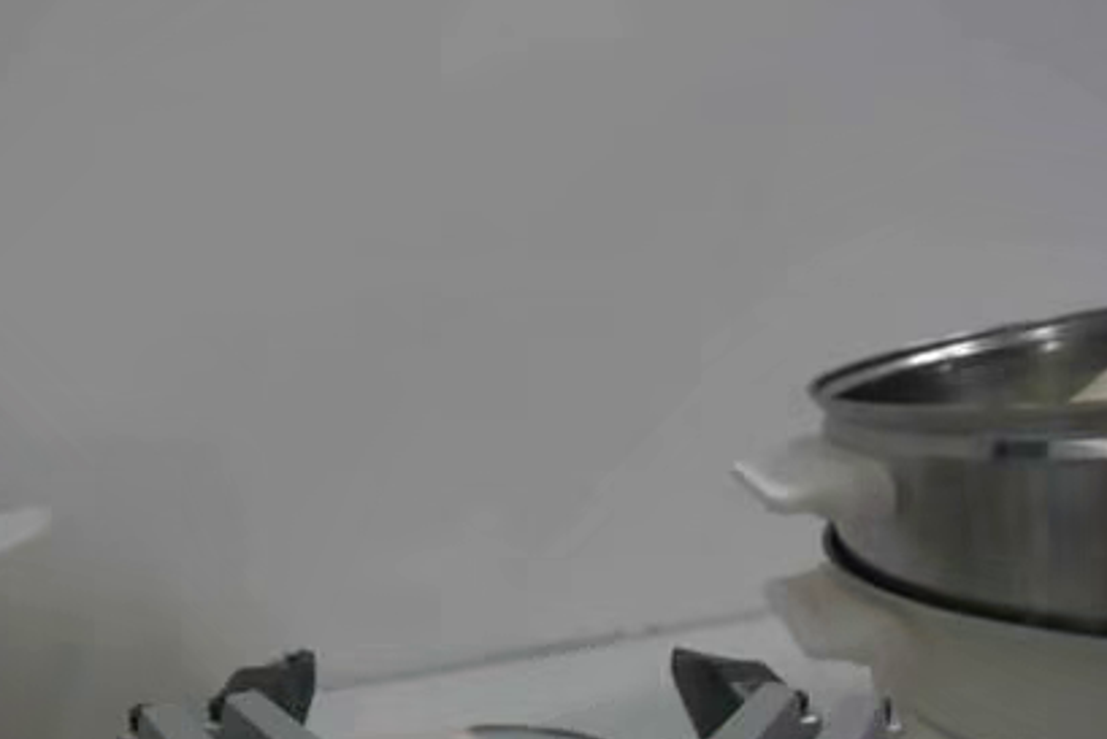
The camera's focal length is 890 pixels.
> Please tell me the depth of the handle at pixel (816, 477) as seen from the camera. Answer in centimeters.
33.7 centimeters, roughly.
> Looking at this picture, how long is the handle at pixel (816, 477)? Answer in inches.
I make the handle at pixel (816, 477) about 2.5 inches.
